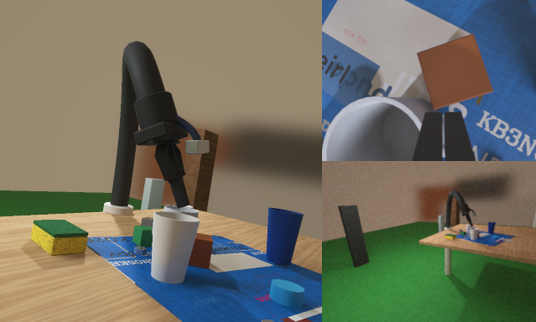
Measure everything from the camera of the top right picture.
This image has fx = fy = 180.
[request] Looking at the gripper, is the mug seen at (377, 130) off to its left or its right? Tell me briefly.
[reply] Confirmed: left.
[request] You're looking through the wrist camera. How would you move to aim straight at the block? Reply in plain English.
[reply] 0.3 in right and 0.6 in up in the end effector's frame.
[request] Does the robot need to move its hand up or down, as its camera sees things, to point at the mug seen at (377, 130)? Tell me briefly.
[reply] Should be down.
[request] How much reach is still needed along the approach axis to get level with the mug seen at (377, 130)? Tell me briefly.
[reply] The mug seen at (377, 130): 2.8 in.
